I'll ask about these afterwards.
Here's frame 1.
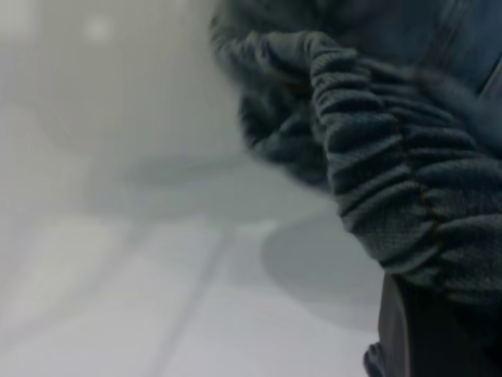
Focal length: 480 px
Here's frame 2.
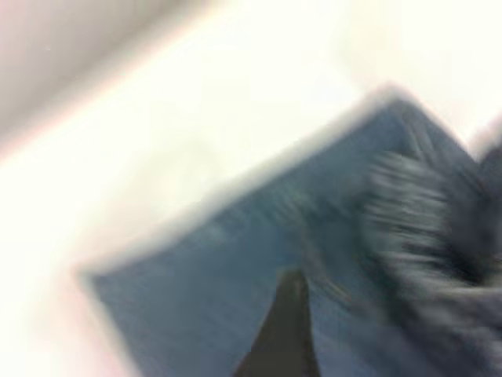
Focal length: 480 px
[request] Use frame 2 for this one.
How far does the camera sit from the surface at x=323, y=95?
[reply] Looks like 46 cm.
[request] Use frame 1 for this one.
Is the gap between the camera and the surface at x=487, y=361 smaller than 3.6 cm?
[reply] No
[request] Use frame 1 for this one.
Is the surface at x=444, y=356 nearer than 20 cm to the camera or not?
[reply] Yes
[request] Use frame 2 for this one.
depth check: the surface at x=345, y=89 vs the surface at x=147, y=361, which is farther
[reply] the surface at x=345, y=89
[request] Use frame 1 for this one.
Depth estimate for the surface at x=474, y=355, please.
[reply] Looks like 9 cm.
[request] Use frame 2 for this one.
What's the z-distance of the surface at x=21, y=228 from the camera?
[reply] Estimated at 43 cm.
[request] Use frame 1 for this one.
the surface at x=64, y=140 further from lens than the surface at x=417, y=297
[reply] Yes
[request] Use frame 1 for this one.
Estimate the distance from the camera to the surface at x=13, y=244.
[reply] Depth: 26 cm.
